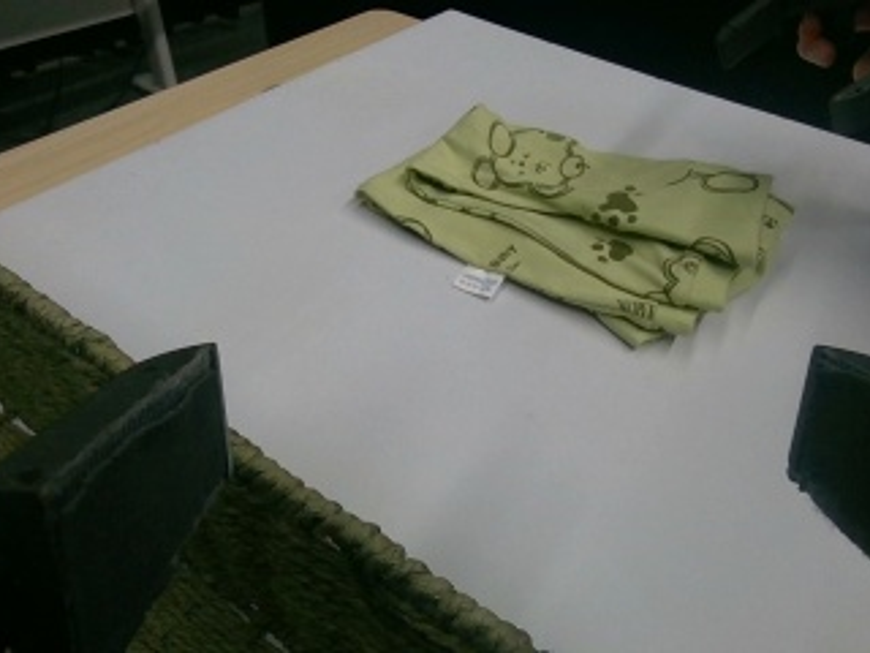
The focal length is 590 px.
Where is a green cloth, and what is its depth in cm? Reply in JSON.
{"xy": [637, 238], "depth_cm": 36.5}
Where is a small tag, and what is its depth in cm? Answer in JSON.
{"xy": [479, 281], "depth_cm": 35.1}
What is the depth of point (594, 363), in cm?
31.9
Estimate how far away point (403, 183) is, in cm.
39.6
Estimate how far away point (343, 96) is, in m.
0.500
